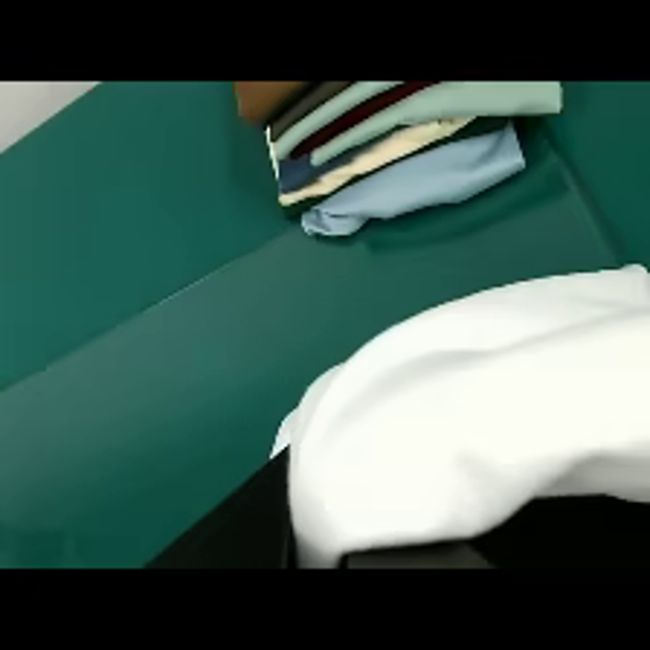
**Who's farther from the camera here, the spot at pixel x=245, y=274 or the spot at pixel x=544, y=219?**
The spot at pixel x=245, y=274

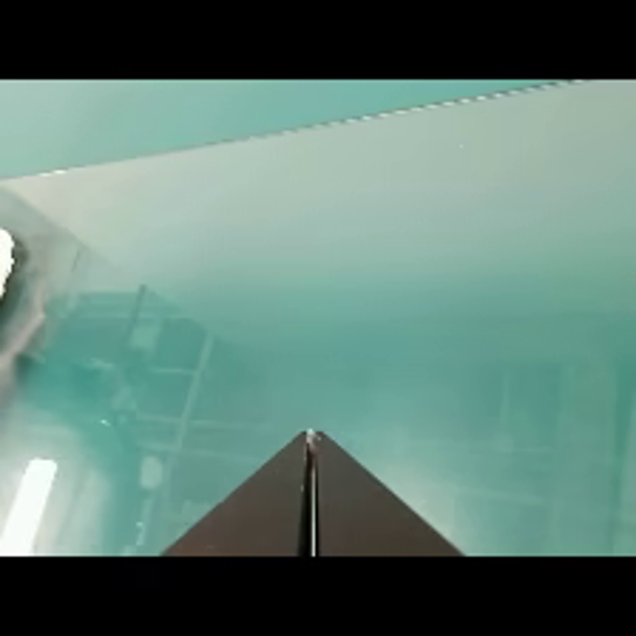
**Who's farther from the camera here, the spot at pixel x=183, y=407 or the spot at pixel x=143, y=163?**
The spot at pixel x=143, y=163

